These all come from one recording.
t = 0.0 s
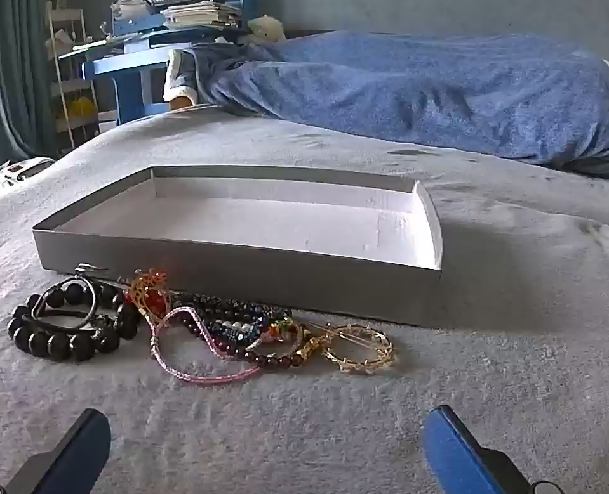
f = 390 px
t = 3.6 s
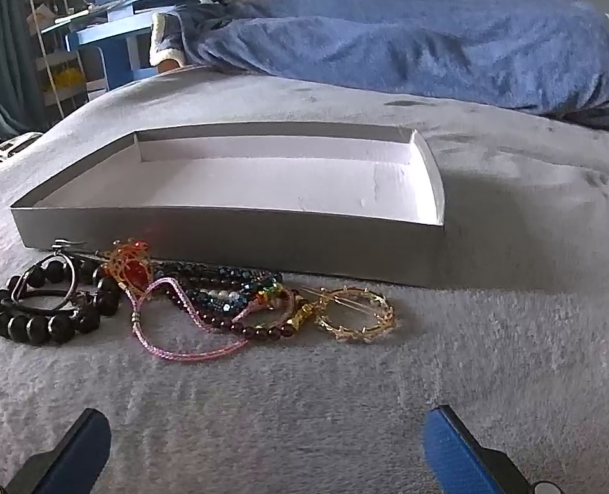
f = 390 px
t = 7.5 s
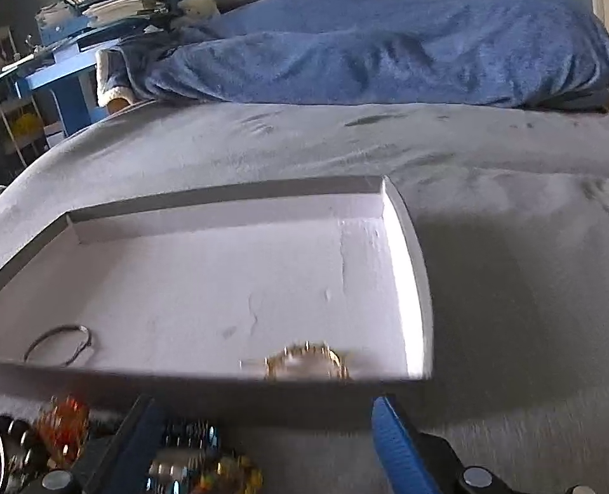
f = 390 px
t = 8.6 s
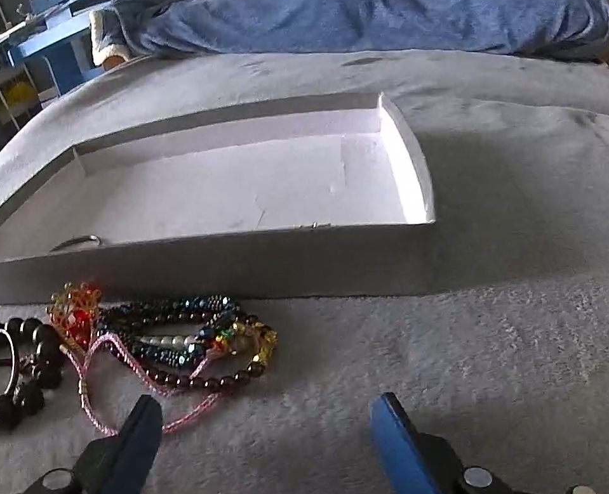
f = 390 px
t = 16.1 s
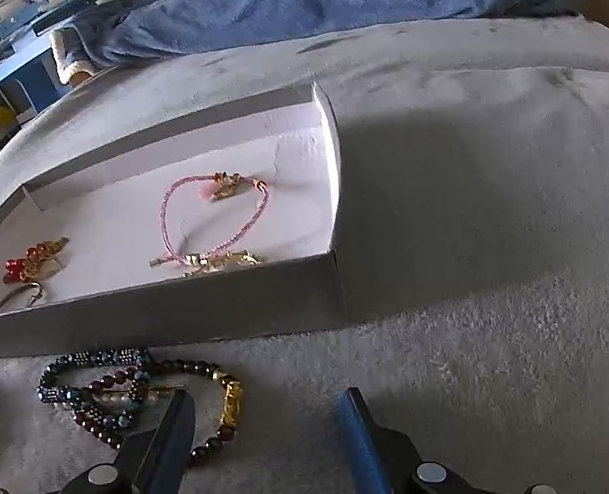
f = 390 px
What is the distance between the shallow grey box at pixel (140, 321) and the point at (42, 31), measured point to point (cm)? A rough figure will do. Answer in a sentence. That's roughly 164 cm.
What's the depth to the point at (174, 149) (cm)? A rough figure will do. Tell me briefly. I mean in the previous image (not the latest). Around 33 cm.
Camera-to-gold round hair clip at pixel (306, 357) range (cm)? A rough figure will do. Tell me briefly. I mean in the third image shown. Roughly 18 cm from the viewpoint.
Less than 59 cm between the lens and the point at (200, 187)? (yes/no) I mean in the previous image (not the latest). Yes
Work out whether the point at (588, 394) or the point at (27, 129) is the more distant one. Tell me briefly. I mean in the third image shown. The point at (27, 129), I'd say.
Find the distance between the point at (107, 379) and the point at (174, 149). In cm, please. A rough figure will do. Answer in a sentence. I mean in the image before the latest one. I get 24 cm.
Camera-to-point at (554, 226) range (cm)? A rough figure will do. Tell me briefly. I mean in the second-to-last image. Estimated at 19 cm.
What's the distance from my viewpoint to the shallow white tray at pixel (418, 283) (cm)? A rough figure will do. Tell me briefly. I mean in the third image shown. 18 cm, roughly.
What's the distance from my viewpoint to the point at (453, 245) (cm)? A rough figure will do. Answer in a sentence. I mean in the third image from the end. Its depth is about 27 cm.
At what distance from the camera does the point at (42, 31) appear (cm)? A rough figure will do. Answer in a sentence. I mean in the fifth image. I'd estimate 112 cm.
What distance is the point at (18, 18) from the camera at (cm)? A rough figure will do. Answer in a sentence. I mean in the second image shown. I'd estimate 141 cm.
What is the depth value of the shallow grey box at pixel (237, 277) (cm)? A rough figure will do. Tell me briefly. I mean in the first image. 23 cm.
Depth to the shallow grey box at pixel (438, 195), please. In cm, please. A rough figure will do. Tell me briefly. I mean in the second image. 23 cm from the camera.
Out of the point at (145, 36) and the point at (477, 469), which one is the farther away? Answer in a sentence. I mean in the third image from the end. The point at (145, 36) lies farther out.
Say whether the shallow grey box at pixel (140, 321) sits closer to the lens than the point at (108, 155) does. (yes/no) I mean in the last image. Yes
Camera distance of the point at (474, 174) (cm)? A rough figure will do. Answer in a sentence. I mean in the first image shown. It's roughly 60 cm from the lens.
